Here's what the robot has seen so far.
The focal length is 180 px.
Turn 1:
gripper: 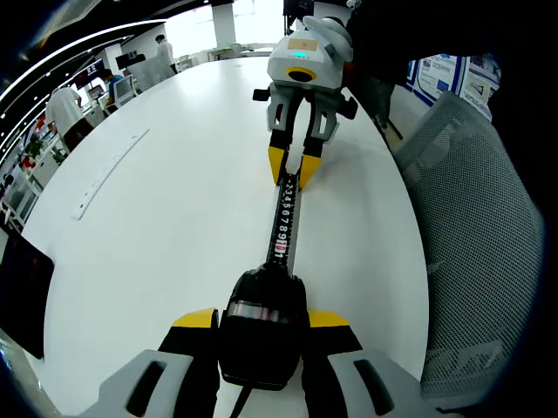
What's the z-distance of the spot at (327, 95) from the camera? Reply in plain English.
The z-distance from the camera to the spot at (327, 95) is 0.170 m.
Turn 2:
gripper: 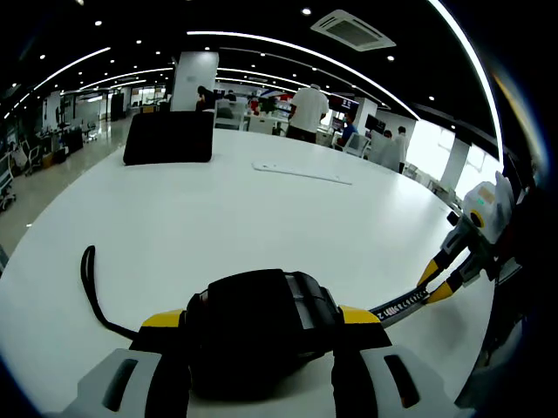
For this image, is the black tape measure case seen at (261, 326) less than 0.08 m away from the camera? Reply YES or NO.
YES.
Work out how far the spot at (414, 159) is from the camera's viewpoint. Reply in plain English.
The range from the camera to the spot at (414, 159) is 3.956 m.
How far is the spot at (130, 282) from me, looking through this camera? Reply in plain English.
The spot at (130, 282) sits 0.139 m from the camera.
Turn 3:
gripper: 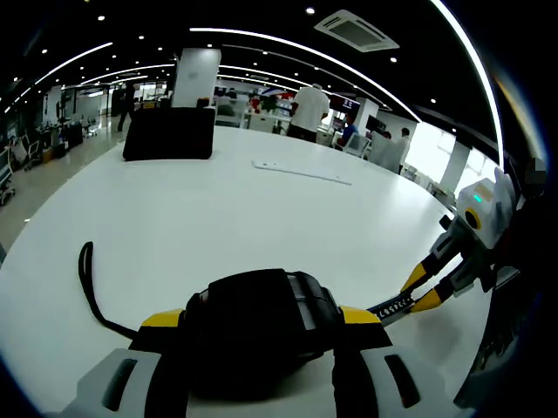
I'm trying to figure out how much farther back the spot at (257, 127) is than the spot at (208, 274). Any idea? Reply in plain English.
With the spot at (208, 274) set to zero depth, the spot at (257, 127) sits at 2.749 m.
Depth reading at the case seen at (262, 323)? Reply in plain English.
The case seen at (262, 323) sits 0.061 m from the camera.
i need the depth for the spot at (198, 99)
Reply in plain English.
The camera depth at the spot at (198, 99) is 3.872 m.
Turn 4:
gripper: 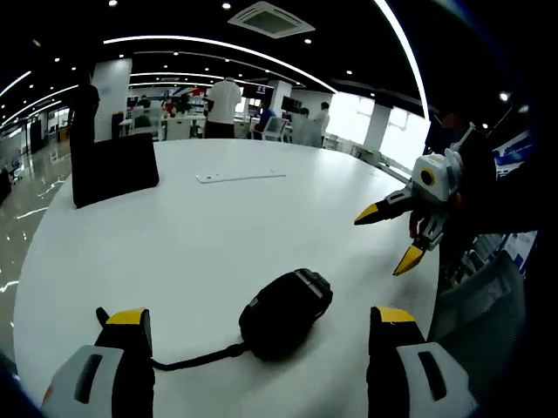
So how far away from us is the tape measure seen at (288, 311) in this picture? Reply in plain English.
The tape measure seen at (288, 311) is at a depth of 0.129 m.
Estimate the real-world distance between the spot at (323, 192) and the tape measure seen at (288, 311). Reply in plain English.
The distance from the spot at (323, 192) to the tape measure seen at (288, 311) is 0.492 m.
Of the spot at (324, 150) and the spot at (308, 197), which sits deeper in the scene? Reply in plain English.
Looking at the spot at (324, 150) and the spot at (308, 197), the one further back is the spot at (324, 150).
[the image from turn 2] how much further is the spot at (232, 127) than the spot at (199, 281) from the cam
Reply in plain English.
Compared with the spot at (199, 281), the spot at (232, 127) is farther from the lens by 2.451 m.
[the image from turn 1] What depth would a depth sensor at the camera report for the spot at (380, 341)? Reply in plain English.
As far as I can tell, the spot at (380, 341) is 0.132 m from the camera.
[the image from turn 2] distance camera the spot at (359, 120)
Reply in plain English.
As far as I can tell, the spot at (359, 120) is 4.785 m from the camera.
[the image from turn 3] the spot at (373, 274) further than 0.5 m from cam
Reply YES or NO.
NO.
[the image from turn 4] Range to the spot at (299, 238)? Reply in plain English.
The depth of the spot at (299, 238) is 0.336 m.
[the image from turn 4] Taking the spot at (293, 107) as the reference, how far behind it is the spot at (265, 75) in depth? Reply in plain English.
Relative to the camera, the spot at (265, 75) is deeper than the spot at (293, 107) by 1.314 m.
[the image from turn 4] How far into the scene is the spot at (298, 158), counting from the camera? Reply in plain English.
The z-distance from the camera to the spot at (298, 158) is 0.904 m.
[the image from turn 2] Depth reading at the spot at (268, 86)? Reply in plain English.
Measured from the camera, the spot at (268, 86) is 5.128 m away.
